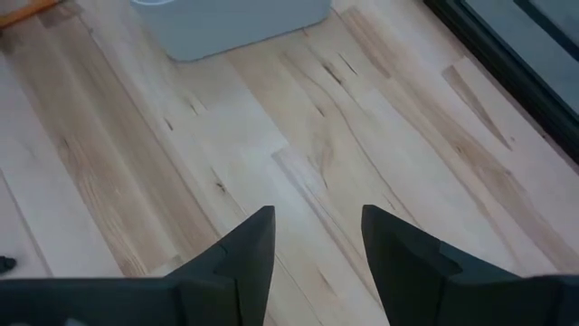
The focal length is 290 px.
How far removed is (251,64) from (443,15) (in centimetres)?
22.2

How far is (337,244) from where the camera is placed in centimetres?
25.3

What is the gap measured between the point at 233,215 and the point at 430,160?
0.190 m

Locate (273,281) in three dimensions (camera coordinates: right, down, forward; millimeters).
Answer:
(-14, 96, 241)

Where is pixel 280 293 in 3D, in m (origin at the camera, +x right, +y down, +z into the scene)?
(-0.008, 0.105, 0.239)

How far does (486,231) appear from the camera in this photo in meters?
0.265

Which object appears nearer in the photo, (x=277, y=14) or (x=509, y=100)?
(x=277, y=14)

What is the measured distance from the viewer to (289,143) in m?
0.275

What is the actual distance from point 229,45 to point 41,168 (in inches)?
7.87

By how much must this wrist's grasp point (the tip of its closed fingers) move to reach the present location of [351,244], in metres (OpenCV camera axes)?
(0.041, 0.051, 0.144)

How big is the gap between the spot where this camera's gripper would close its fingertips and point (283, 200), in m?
0.152

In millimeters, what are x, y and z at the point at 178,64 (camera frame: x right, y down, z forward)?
(-111, -98, 289)

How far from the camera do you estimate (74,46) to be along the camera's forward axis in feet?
0.940

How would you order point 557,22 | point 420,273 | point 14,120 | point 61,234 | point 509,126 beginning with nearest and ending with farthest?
point 420,273
point 61,234
point 14,120
point 509,126
point 557,22

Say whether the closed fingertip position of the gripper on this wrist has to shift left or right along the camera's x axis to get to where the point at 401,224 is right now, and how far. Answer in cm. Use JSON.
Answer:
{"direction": "right", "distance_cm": 2.2}

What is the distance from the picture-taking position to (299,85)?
11.52 inches

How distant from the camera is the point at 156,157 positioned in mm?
263

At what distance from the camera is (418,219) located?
264 millimetres

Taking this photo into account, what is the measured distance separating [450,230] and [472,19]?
8.95 inches

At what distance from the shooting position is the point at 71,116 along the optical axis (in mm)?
267

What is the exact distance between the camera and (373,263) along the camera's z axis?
0.313 feet

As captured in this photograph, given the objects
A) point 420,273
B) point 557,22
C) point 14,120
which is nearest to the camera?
point 420,273

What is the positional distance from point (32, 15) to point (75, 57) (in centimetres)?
6.6

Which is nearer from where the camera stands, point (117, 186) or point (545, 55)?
point (117, 186)

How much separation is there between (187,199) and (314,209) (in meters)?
0.110

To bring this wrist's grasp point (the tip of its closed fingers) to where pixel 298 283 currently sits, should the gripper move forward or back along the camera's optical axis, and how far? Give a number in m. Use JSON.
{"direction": "forward", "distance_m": 0.132}
